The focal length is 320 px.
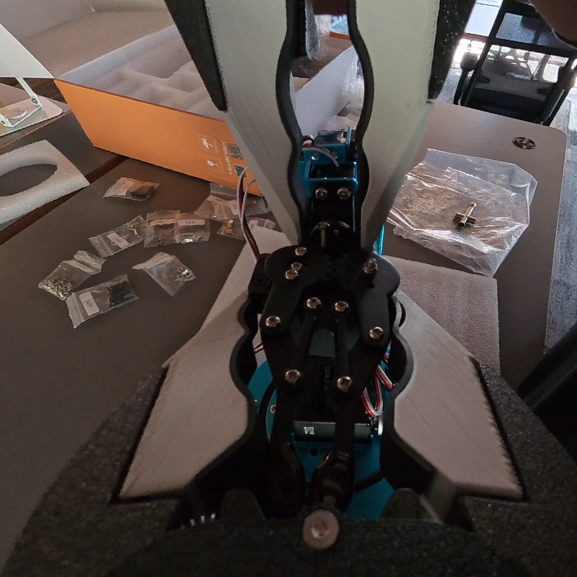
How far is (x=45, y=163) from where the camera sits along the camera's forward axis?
51.7cm

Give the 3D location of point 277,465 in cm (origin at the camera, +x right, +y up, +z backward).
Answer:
(-0.2, -4.7, -8.0)

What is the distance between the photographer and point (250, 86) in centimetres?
11.5

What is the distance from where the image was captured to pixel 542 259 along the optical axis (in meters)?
0.346

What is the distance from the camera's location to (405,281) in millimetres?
339

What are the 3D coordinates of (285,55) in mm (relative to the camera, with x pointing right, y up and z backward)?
(1, 73, -112)

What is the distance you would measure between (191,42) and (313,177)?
73 millimetres

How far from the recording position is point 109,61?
1.729 feet

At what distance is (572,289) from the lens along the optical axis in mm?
1581

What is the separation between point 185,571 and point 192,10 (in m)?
0.138

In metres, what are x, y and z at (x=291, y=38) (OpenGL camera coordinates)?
(0.003, 0.075, -0.108)

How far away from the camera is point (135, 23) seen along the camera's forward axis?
0.660m

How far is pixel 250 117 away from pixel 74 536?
122 mm

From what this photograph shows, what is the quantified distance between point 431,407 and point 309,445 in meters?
0.065

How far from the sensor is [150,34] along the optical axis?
576mm

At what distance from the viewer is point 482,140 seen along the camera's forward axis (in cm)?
51.3
